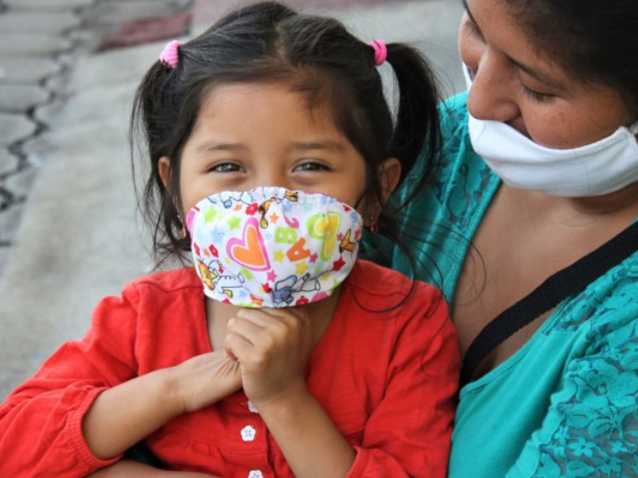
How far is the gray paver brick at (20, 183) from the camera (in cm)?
434.8
